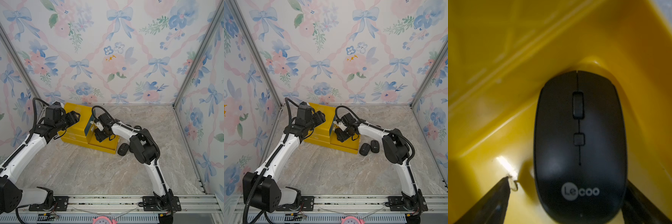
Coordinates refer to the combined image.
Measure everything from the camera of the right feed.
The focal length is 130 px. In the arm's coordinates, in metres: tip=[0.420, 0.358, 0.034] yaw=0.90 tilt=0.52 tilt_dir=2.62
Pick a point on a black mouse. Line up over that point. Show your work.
Black mouse: pixel (579, 148)
Spot straight below the gripper: (569, 185)
Error right in the picture: about 0.008 m
Error up in the picture: about 0.029 m
Picture right, in the arm's axes = (cos(yaw), sin(yaw)) = (cos(0.90), sin(0.90)) = (0.622, 0.783)
Picture up, in the arm's axes = (-sin(yaw), cos(yaw)) = (-0.783, 0.622)
Move = error right * picture right + error up * picture up = 0.008 * (0.622, 0.783) + 0.029 * (-0.783, 0.622) = (-0.018, 0.024) m
New position = tip + move = (0.420, 0.358) + (-0.018, 0.024) = (0.402, 0.382) m
Length of the move = sqrt((-0.018)^2 + 0.024^2) = 0.030 m
Lined up before moving (within 0.02 m)? 0.030 >= 0.02, so no
